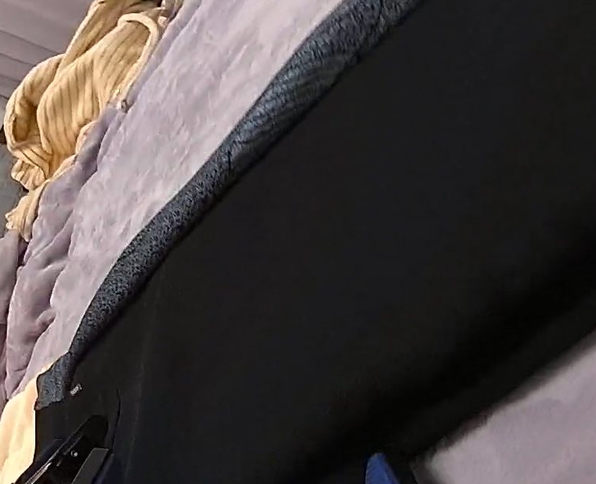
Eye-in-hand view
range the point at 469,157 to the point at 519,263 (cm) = 3.5
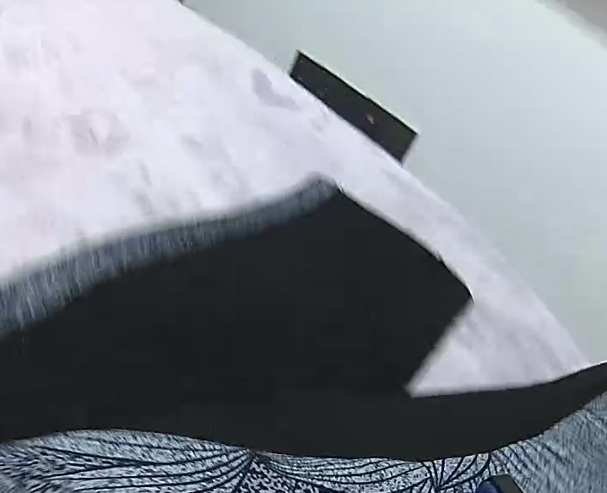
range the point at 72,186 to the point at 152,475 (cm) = 22.3
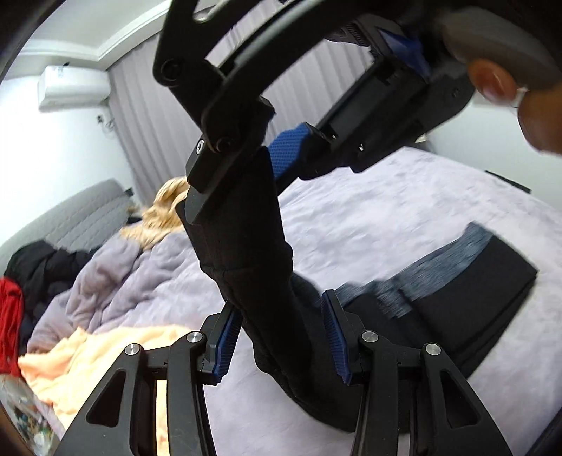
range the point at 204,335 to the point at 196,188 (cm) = 5.9
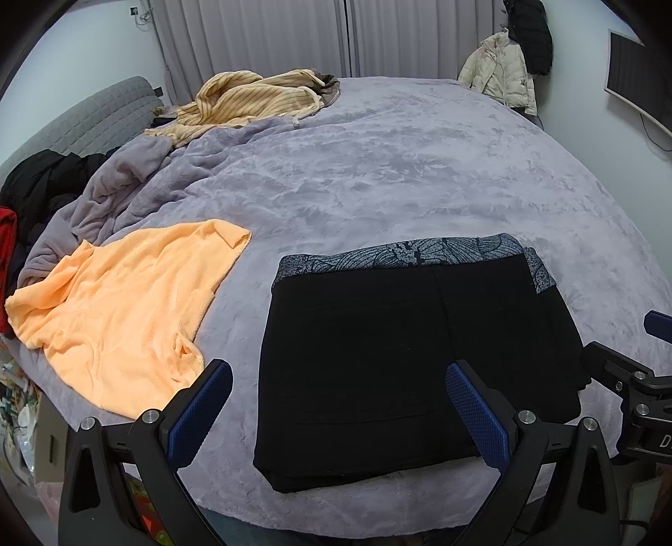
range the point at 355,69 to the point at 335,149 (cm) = 150.5
